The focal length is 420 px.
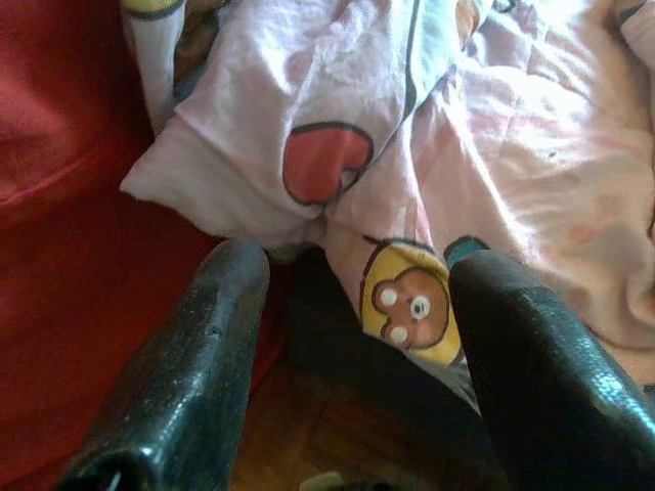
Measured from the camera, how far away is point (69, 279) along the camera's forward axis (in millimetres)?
254

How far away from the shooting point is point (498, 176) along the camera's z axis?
256 millimetres

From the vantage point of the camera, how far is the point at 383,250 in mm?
254

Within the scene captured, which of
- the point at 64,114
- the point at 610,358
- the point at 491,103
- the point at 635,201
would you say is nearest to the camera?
the point at 610,358

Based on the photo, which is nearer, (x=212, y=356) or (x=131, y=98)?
(x=212, y=356)

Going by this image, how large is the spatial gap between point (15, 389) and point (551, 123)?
38.9 centimetres

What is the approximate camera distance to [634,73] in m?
0.28

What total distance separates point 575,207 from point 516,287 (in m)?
0.21

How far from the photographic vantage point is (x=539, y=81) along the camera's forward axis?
29.3 centimetres

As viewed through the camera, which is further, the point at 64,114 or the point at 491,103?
the point at 491,103

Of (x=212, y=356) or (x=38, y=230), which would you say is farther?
(x=38, y=230)

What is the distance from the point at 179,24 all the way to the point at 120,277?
169 mm

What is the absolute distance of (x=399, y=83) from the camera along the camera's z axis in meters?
0.25

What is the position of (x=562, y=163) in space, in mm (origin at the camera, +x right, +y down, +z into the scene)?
(147, -51, 255)

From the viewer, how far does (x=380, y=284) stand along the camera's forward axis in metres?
0.25

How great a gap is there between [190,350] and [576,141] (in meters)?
0.28

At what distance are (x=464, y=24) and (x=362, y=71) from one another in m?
0.11

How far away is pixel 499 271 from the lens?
0.278 feet

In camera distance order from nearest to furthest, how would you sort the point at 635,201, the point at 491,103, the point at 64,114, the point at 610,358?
1. the point at 610,358
2. the point at 64,114
3. the point at 635,201
4. the point at 491,103

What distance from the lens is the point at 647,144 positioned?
244mm

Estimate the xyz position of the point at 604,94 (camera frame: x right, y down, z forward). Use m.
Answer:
(0.191, -0.104, 0.281)

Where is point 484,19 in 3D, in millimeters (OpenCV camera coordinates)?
(114, -162, 295)

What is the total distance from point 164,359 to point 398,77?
229 millimetres
